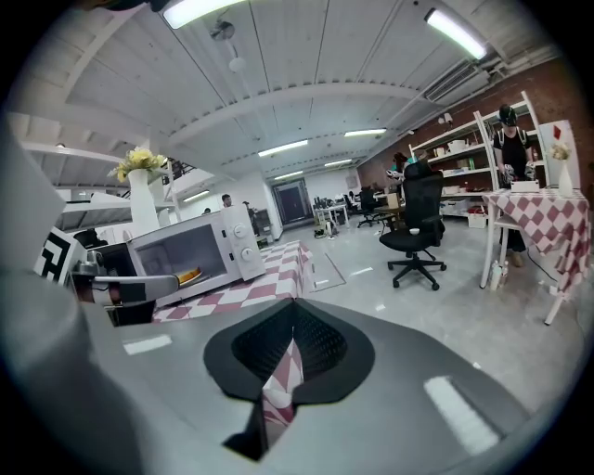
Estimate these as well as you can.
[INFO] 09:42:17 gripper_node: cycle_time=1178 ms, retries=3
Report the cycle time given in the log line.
The cycle time is 1178 ms.
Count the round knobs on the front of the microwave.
There are two round knobs on the front of the microwave.
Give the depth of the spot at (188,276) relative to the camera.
0.39 meters.
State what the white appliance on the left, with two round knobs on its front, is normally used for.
It is a microwave oven, normally used for heating food.
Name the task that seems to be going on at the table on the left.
Using a microwave
